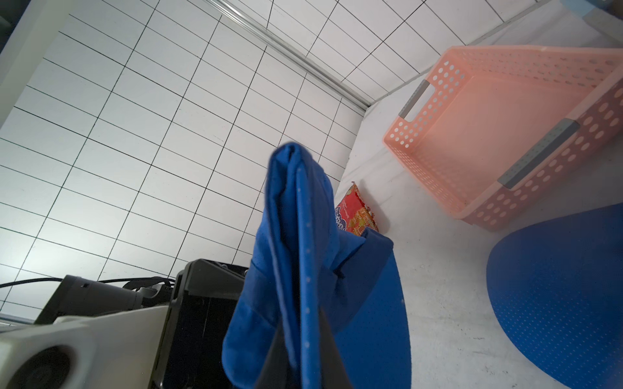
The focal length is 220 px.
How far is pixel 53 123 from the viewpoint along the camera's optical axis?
0.585m

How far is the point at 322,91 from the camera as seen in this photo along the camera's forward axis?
855 millimetres

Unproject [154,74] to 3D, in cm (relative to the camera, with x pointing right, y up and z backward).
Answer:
(-45.3, 34.3, -66.6)

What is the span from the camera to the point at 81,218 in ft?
1.978

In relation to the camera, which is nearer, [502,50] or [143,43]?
[502,50]

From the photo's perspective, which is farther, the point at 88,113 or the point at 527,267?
the point at 88,113

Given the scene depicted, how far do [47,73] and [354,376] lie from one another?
3.077 feet

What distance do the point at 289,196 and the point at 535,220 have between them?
1.215 ft

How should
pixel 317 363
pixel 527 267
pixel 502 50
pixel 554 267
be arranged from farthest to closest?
pixel 502 50, pixel 527 267, pixel 554 267, pixel 317 363

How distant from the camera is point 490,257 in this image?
0.951ft

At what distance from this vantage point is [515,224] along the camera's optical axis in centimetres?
30.1

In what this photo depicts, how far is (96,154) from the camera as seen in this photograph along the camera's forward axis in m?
0.616

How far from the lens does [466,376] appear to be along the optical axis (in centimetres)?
28.6

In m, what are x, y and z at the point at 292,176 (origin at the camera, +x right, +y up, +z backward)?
(-0.004, 0.007, -0.083)

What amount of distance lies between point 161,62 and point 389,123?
73.1 centimetres

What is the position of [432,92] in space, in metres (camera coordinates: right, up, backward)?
(0.309, 0.227, -0.517)

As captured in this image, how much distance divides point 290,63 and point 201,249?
693 millimetres

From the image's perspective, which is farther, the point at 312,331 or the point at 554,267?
the point at 554,267

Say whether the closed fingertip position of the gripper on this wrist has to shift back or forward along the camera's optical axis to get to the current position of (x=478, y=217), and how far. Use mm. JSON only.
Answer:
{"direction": "forward", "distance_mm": 199}

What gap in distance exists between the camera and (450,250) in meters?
0.365

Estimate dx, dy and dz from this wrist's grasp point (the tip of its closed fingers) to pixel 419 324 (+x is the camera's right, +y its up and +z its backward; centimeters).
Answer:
(19.6, -15.4, -27.0)

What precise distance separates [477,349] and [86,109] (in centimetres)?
98.8

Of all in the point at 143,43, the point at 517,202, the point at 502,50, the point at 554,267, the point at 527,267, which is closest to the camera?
the point at 554,267

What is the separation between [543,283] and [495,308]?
56mm

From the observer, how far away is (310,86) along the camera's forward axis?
83.8cm

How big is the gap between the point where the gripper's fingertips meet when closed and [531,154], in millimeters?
303

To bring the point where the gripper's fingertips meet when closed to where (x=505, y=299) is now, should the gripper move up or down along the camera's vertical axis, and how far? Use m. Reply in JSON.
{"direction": "down", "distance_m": 0.064}
